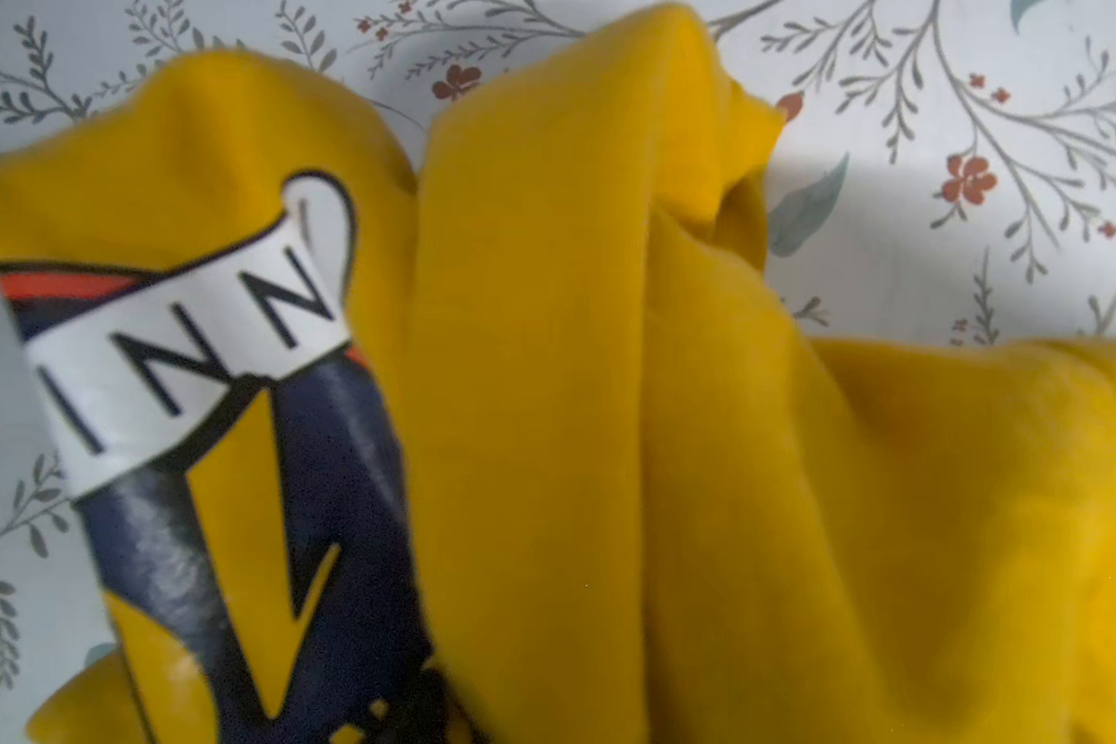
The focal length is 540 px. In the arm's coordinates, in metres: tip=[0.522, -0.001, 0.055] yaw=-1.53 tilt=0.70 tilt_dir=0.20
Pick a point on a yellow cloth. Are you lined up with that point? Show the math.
Yellow cloth: pixel (853, 697)
Spot straight below the gripper: (640, 654)
Offset right in the image ≈ 0.030 m
Offset up in the image ≈ 0.012 m, ignoring height (the point only appears below the landing spot because of the viewpoint)
Image right, in the arm's axes = (cos(yaw), sin(yaw)) = (cos(-1.53), sin(-1.53)) = (0.041, -0.999)
Image up, in the arm's axes = (-sin(yaw), cos(yaw)) = (0.999, 0.041)
Move = offset right * image right + offset up * image up = 0.030 * (0.041, -0.999) + 0.012 * (0.999, 0.041) = (0.013, -0.029) m
New position = tip + move = (0.522, -0.001) + (0.013, -0.029) = (0.535, -0.030) m
Distance to move = sqrt(0.013^2 + (-0.029)^2) = 0.032 m
Lined up (within 0.02 m)? 0.032 >= 0.02, so no
